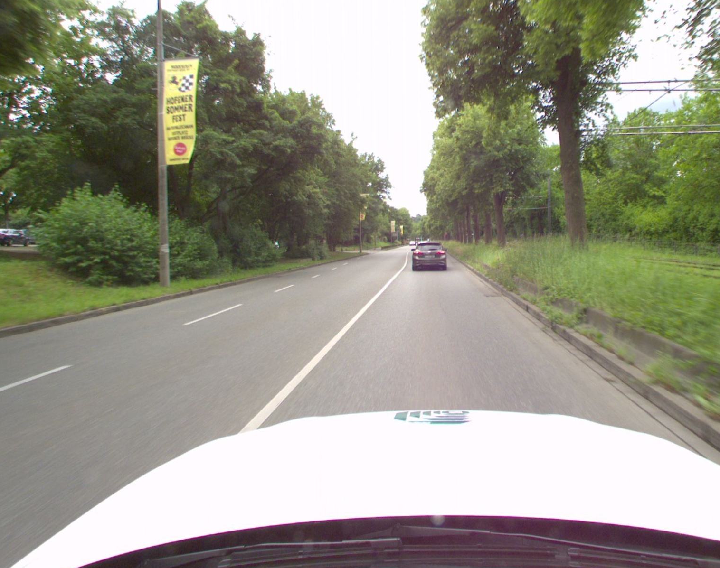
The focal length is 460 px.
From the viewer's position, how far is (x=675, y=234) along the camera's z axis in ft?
102

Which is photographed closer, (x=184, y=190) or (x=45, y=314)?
(x=45, y=314)

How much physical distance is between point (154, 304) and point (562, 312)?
449 inches

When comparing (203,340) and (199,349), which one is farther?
(203,340)

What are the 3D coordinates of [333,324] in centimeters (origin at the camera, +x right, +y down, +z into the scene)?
(-43, 71, 875)

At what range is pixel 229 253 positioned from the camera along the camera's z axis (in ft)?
89.9

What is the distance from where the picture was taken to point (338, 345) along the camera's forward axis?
687 centimetres

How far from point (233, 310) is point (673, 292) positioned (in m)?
9.21

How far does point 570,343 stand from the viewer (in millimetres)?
6314

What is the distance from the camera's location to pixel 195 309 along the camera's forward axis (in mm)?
12424

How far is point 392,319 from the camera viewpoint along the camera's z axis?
9.22 meters

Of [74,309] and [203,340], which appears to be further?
[74,309]

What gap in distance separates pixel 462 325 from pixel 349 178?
120 ft

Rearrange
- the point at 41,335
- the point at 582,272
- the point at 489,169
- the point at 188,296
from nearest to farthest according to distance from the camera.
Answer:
the point at 582,272, the point at 41,335, the point at 188,296, the point at 489,169

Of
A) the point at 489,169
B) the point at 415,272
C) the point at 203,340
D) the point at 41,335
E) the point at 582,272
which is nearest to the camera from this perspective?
the point at 203,340

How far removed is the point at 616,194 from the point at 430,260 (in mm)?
30998

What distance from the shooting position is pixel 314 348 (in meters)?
6.96

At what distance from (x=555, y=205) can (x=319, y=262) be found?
46522mm

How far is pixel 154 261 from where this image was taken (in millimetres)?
17544

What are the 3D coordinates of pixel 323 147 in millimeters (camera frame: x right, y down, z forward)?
(-1735, -6782, 23022)

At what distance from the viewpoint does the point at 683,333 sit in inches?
187

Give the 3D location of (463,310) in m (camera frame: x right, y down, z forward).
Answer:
(2.28, 0.55, 9.83)

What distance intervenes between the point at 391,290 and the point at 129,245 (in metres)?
9.20
